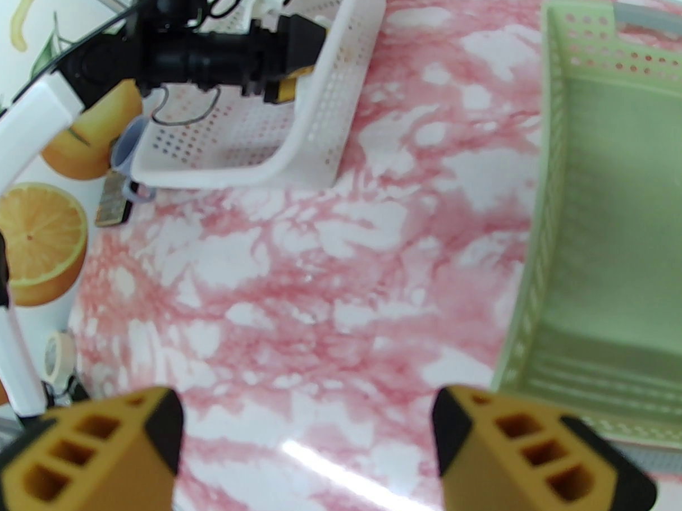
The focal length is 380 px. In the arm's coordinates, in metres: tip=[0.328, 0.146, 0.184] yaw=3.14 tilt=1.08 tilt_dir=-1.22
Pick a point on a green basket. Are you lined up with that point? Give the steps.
Green basket: pixel (598, 337)
Spot straight below the gripper: (457, 403)
Error right in the picture ≈ 0.109 m
Error up in the picture ≈ 0.020 m
Picture right, in the arm's axes = (cos(yaw), sin(yaw)) = (cos(3.14), sin(3.14)) = (-1.000, 0.002)
Picture up, in the arm's axes = (-sin(yaw), cos(yaw)) = (-0.002, -1.000)
Move = error right * picture right + error up * picture up = 0.109 * (-1.000, 0.002) + 0.020 * (-0.002, -1.000) = (-0.109, -0.020) m
New position = tip + move = (0.328, 0.146) + (-0.109, -0.020) = (0.219, 0.126) m
Length of the move = sqrt((-0.109)^2 + (-0.020)^2) = 0.111 m
Lined up (within 0.02 m)? 0.111 >= 0.02, so no
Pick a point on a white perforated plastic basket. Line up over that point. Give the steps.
White perforated plastic basket: pixel (251, 142)
Spot straight below the gripper: (457, 403)
Error right in the picture ≈ -0.190 m
Error up in the picture ≈ 0.311 m
Picture right, in the arm's axes = (cos(yaw), sin(yaw)) = (cos(3.14), sin(3.14)) = (-1.000, 0.002)
Picture up, in the arm's axes = (-sin(yaw), cos(yaw)) = (-0.002, -1.000)
Move = error right * picture right + error up * picture up = -0.190 * (-1.000, 0.002) + 0.311 * (-0.002, -1.000) = (0.189, -0.311) m
New position = tip + move = (0.328, 0.146) + (0.189, -0.311) = (0.517, -0.165) m
Length of the move = sqrt(0.189^2 + (-0.311)^2) = 0.364 m
Lined up to begin with (within 0.02 m)? 0.364 >= 0.02, so no
